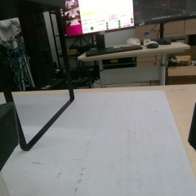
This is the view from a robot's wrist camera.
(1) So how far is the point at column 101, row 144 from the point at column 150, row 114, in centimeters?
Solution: The distance is about 11.6 centimeters.
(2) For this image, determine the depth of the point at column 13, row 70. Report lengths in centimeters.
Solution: 217.6 centimeters.
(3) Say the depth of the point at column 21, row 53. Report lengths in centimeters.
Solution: About 228.6 centimeters from the camera.
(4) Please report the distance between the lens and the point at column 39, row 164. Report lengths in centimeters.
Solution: Approximately 22.1 centimeters.
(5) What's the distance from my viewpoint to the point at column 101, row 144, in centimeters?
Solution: The point at column 101, row 144 sits about 24.8 centimeters away.
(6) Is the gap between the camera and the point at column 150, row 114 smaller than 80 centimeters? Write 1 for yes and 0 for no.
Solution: 1
